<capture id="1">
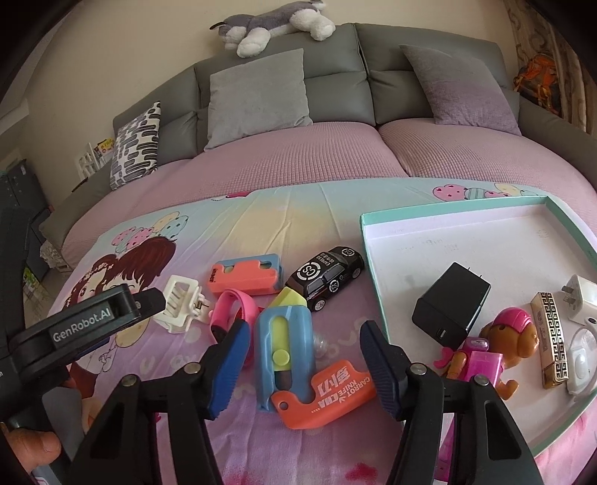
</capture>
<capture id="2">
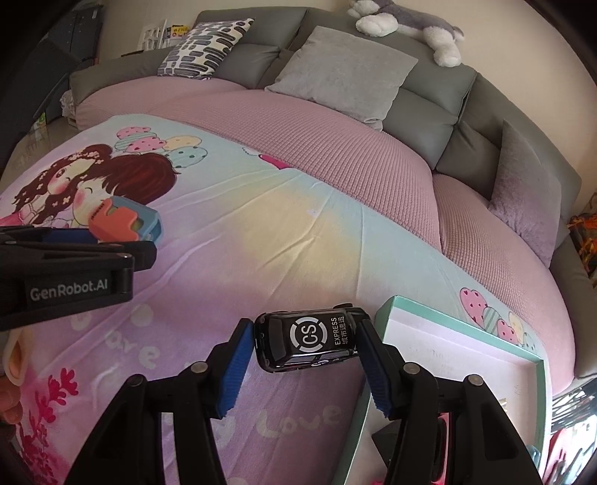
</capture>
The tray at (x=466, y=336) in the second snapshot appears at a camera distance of 17.3 cm.
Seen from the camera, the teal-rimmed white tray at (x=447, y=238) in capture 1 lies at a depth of 19.7 cm.
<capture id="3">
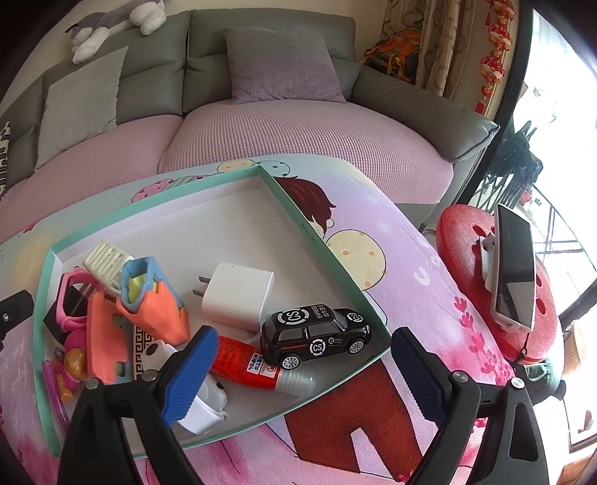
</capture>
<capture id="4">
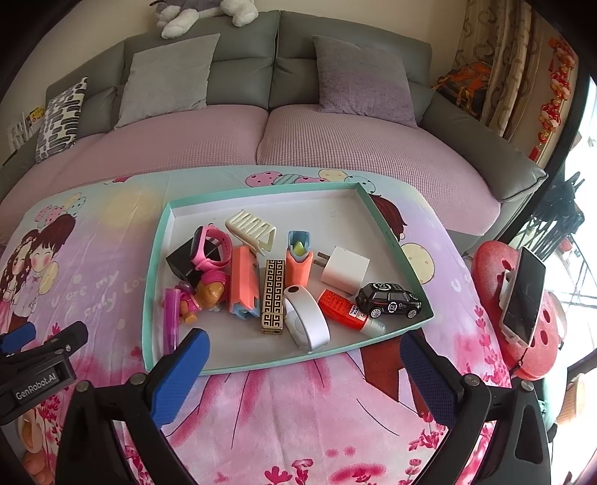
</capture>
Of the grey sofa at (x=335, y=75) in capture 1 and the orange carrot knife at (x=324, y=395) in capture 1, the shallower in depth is the orange carrot knife.
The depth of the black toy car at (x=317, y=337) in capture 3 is 13.0 cm.
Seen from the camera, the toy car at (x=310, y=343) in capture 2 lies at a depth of 10.3 cm.
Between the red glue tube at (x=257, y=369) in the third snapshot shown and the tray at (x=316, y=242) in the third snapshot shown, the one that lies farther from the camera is the tray.
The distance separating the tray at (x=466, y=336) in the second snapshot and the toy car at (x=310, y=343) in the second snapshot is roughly 17.4 cm.
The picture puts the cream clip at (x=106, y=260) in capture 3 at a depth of 12.7 cm.
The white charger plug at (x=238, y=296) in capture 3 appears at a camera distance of 14.6 cm.
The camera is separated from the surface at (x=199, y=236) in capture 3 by 21.0 cm.
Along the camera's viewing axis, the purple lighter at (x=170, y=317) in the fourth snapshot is 18.5 cm out.
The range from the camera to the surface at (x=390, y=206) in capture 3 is 28.2 cm.
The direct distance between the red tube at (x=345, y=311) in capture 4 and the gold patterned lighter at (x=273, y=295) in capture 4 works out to 7.3 cm.
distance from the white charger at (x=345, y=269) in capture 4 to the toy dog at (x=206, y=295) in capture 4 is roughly 14.2 cm
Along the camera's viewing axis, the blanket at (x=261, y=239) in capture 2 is 20.5 cm out.
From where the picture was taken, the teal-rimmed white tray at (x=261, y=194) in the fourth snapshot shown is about 31.3 cm away.
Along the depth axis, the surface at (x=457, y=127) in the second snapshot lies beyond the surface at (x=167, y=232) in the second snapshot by 43.0 cm.
